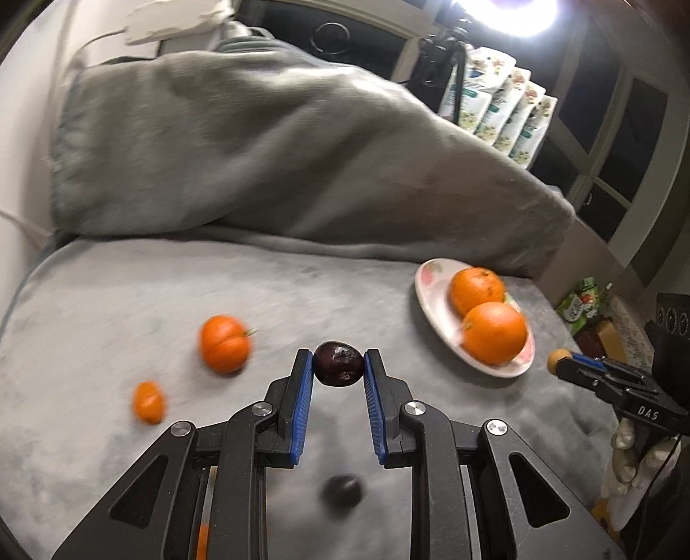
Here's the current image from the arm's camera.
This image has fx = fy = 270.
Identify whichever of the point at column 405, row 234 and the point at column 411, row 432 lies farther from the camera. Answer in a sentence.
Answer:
It's the point at column 405, row 234.
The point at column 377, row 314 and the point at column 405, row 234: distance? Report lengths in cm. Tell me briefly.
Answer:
Looks like 13.5 cm.
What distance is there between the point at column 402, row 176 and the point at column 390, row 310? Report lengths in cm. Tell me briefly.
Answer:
Around 14.9 cm.
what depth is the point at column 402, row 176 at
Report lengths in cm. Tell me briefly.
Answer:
Close to 28.1 cm.
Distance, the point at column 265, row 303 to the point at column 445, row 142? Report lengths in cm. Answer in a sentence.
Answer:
That's roughly 25.8 cm.
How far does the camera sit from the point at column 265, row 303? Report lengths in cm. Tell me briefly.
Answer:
Depth: 23.7 cm.
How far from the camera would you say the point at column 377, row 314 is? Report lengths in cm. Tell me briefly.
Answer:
About 27.4 cm from the camera.
